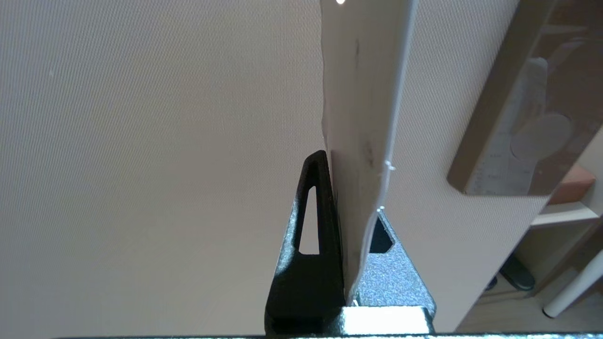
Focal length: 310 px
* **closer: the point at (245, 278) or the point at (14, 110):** The point at (14, 110)
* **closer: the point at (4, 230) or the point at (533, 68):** The point at (533, 68)
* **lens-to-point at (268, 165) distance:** 199 mm
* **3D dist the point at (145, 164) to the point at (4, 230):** 122 mm
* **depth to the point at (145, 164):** 190 mm
